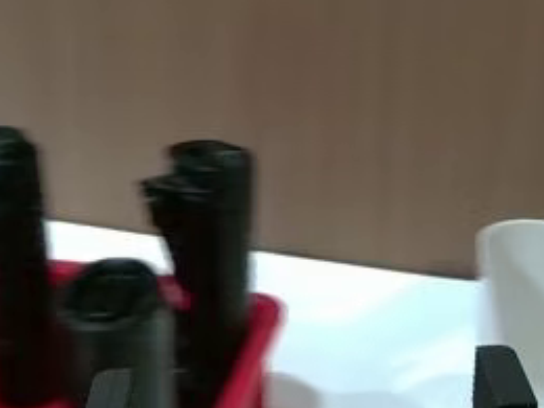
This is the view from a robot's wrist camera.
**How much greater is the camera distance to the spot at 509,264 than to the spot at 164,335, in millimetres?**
152

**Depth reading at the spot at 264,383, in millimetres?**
476

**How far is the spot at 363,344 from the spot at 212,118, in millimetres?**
197

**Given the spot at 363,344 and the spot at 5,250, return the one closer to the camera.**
spot at 5,250

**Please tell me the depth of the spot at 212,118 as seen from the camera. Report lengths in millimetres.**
613

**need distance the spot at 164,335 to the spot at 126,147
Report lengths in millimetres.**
358

